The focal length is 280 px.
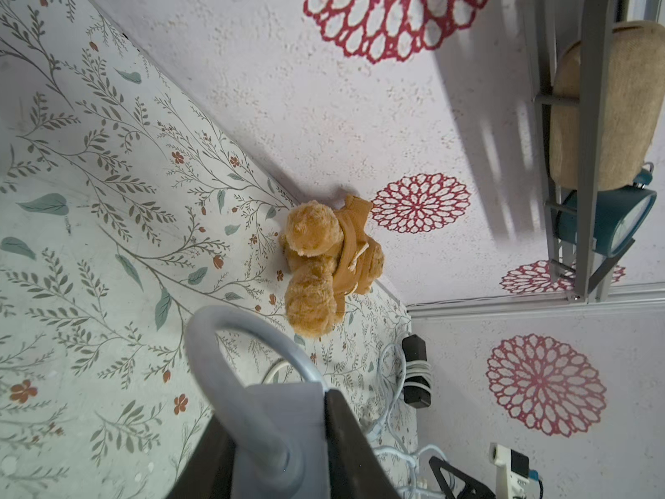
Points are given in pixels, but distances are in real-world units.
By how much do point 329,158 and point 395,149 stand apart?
10.5 centimetres

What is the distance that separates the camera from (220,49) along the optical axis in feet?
1.08

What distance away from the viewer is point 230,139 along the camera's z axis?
41.6cm

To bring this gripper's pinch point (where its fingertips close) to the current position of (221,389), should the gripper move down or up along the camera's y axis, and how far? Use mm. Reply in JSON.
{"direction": "up", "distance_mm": 19}

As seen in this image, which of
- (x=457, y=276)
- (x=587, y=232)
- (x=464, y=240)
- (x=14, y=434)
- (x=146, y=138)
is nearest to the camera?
(x=14, y=434)

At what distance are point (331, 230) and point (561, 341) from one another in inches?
29.44

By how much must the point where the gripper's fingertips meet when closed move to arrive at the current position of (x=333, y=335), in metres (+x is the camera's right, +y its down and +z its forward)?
(0.013, 0.090, 0.397)

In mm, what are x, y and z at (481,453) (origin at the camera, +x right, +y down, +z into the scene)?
(353, 465, 753)

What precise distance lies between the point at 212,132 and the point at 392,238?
1.410 feet

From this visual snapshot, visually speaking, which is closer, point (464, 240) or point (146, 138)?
point (146, 138)

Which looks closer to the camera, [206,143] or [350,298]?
[206,143]

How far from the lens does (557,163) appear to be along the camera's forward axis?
0.32 meters

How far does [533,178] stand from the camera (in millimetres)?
499

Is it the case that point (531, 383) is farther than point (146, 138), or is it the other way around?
point (531, 383)

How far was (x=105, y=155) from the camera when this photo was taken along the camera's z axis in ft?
0.78

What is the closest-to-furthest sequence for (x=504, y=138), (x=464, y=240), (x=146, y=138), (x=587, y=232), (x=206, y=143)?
1. (x=146, y=138)
2. (x=206, y=143)
3. (x=587, y=232)
4. (x=504, y=138)
5. (x=464, y=240)

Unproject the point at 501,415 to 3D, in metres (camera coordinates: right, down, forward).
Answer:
(0.406, 0.382, 0.768)

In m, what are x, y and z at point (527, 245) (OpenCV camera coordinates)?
(0.392, -0.009, 0.650)

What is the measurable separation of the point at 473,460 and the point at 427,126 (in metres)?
0.76

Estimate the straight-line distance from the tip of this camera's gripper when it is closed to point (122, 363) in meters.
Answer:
0.22

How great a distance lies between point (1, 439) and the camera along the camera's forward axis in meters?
0.15

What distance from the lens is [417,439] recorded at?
2.303ft

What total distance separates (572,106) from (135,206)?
0.40 metres

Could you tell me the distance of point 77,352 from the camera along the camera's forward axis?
19.4 cm

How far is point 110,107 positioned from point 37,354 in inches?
8.73

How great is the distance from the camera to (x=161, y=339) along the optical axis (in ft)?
0.83

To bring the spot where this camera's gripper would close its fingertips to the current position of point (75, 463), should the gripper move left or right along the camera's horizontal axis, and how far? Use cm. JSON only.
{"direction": "left", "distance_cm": 17.8}
